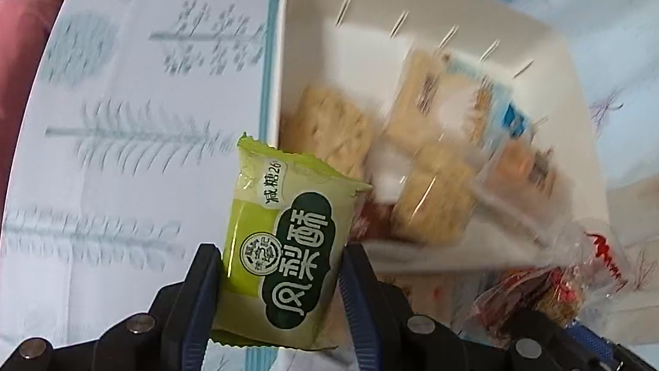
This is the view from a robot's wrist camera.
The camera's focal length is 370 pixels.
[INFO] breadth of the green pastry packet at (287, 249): 3.7 cm
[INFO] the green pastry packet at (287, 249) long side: 6.4 cm
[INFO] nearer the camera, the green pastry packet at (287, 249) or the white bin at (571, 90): the green pastry packet
